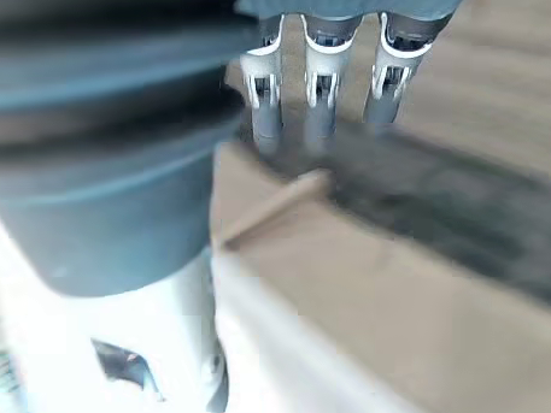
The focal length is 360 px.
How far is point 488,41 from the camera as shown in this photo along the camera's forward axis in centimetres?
52.5

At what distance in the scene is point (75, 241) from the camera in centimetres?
7.6

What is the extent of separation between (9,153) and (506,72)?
627 millimetres

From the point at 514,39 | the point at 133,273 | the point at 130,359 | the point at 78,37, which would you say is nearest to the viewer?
the point at 78,37

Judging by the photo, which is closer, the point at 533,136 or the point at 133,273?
the point at 133,273

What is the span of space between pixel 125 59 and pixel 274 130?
0.12 meters

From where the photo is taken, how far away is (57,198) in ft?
0.21

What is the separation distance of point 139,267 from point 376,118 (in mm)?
120

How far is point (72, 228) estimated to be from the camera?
2.91 inches

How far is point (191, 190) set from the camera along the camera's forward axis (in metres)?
0.09

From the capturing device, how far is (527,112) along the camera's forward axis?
51.1 centimetres

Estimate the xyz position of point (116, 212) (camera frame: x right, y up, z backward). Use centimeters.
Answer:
(-3.1, -0.1, -7.3)

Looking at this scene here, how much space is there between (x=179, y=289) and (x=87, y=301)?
22 millimetres

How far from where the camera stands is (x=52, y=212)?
70mm

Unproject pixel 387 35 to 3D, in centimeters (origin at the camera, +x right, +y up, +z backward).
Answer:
(3.8, 5.8, -12.0)

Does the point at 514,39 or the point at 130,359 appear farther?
the point at 514,39

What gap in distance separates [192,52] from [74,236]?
0.04 m

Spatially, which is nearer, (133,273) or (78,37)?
(78,37)

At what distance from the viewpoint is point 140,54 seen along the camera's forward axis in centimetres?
5.1

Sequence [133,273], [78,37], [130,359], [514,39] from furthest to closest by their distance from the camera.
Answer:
[514,39], [130,359], [133,273], [78,37]

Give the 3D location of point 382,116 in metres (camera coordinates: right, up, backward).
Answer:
(0.048, 0.040, -0.158)

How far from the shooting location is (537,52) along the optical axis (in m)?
0.49

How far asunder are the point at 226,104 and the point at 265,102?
7.9 cm
